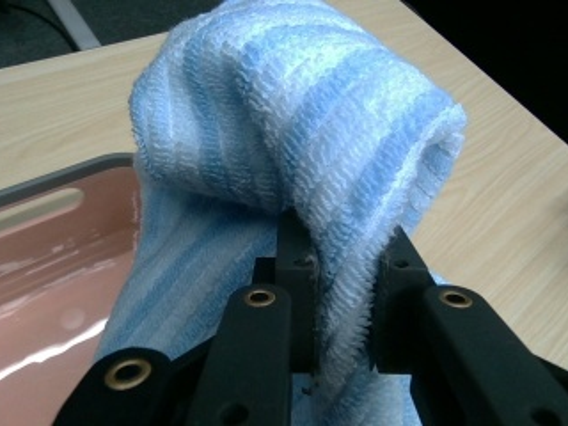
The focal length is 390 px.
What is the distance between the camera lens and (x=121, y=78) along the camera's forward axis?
42.6 cm

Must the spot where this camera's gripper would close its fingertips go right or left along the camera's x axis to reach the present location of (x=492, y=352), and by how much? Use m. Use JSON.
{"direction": "right", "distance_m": 0.017}

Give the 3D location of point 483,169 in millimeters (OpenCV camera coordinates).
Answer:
(251, -55, 471)

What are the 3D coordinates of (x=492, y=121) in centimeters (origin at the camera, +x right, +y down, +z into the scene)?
(29.4, -12.9, 52.9)

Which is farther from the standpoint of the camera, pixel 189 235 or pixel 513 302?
pixel 513 302

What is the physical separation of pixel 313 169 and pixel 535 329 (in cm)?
38.6

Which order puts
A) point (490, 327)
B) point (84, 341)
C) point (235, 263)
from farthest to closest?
1. point (84, 341)
2. point (235, 263)
3. point (490, 327)

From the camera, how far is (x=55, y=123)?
0.38 m

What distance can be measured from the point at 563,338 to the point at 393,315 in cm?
39.4

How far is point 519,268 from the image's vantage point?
399mm

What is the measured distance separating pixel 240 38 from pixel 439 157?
2.41 inches

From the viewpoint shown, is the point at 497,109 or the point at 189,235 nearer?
the point at 189,235

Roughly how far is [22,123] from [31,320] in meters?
0.20

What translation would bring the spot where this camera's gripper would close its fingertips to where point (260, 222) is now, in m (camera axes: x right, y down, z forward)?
(-0.022, -0.005, 0.005)

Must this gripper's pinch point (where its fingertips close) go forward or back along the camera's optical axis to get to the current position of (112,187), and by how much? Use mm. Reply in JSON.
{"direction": "forward", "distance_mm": 169}

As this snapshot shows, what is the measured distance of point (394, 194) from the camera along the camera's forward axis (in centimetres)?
8.3

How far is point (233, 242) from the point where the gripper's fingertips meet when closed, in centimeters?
3.1

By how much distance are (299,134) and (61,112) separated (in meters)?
0.38

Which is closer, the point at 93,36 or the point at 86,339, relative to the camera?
the point at 86,339

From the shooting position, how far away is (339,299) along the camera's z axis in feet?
0.28

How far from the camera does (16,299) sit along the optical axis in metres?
0.29

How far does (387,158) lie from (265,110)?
0.100ft

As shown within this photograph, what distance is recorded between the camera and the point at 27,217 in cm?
31.9

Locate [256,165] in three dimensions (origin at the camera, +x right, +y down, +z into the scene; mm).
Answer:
(-7, -12, 103)

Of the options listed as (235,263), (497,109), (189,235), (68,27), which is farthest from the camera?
(68,27)

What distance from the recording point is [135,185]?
291mm

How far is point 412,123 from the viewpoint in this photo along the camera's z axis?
0.09 metres
